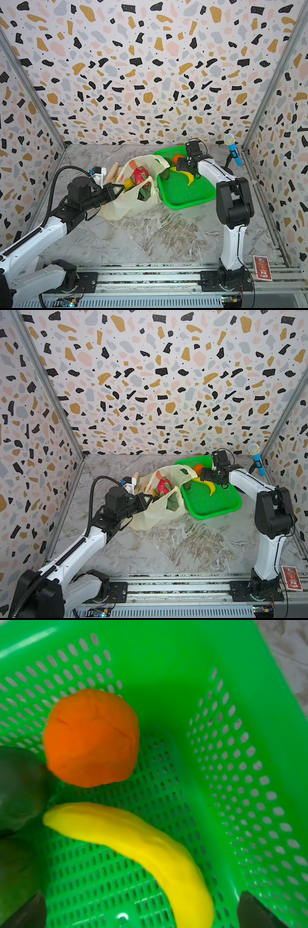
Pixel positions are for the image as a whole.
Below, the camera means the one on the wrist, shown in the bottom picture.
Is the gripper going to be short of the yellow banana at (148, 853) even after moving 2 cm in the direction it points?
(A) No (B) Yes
(B)
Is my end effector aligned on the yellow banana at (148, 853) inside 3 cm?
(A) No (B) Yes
(B)
